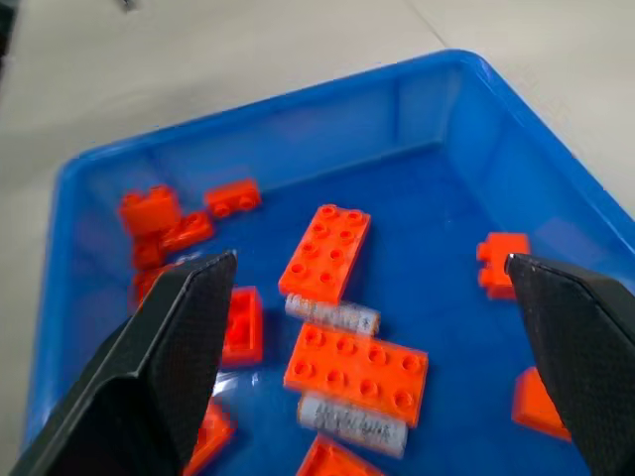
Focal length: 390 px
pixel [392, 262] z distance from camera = 0.22 m
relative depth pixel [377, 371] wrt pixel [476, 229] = -0.05 m
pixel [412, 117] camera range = 0.25 m
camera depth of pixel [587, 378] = 0.07 m
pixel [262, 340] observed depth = 0.20 m
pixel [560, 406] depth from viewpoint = 0.08 m
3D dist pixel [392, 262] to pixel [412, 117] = 0.10 m
